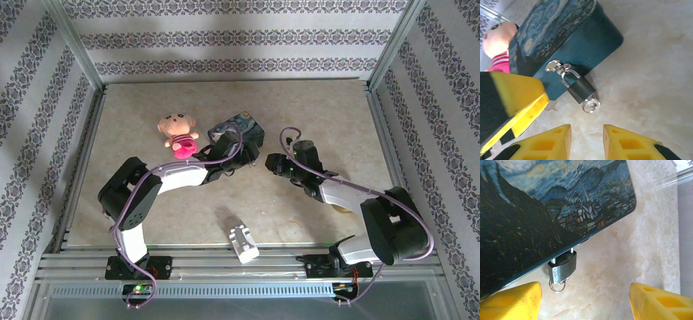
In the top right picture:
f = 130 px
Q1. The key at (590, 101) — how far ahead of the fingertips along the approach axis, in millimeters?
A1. 87 mm

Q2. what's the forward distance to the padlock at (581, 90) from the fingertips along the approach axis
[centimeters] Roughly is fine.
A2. 8 cm

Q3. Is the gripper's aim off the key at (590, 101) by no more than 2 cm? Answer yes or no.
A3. No

